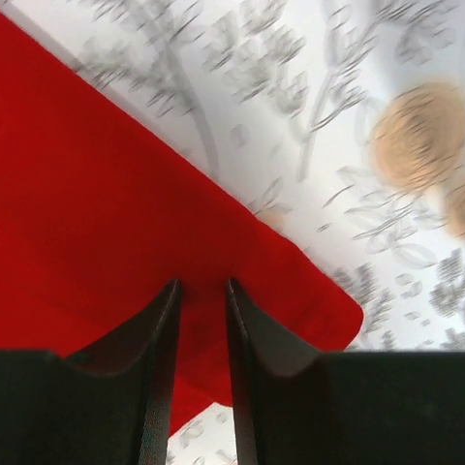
For alignment with the red fabric located at (46,215), what lateral step should the arm take? Reply in plain English.
=> In the left-right direction, the red fabric located at (46,215) is displaced from the claw by 5.4 cm left.
